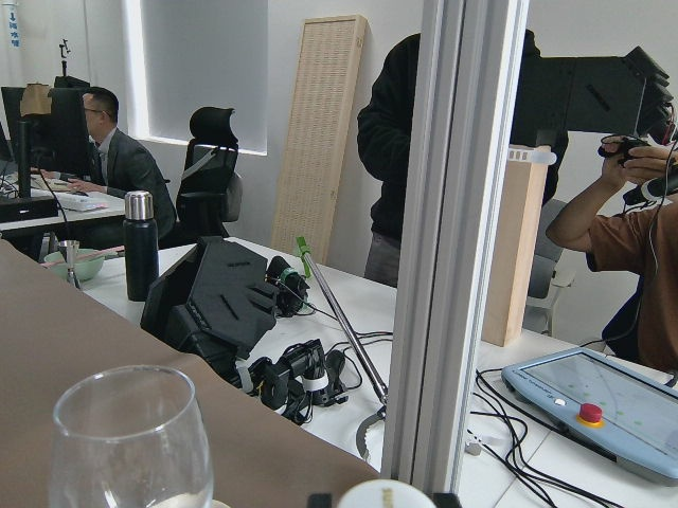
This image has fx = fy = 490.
**distance from point [335, 173] to point [320, 23]?
a. 5.3 inches b. 17.3 inches c. 9.6 inches d. 31.3 inches**
d

**How far away from the viewer does point [657, 391] sit?
a. 31.3 inches b. 58.4 inches**
a

**what is distance between point [355, 341] and point [52, 151]
a. 64.7 inches b. 105.8 inches c. 39.6 inches d. 172.9 inches**
a

**Which is more close to camera, point [335, 173] or point [220, 315]?
a. point [220, 315] b. point [335, 173]**
a

**Does point [260, 257] lie beyond 60 inches of the camera?
a. No b. Yes**
a

**Quick one: point [52, 151] or point [320, 23], which is farther out from the camera?
a. point [320, 23] b. point [52, 151]**
a

**How far is point [220, 315] located from point [260, 257]?
a. 8.1 inches b. 4.2 inches c. 15.9 inches**
a

**What's the camera's distance to point [355, 341]?
a. 201.7 inches b. 62.1 inches c. 34.5 inches d. 111.9 inches**
c

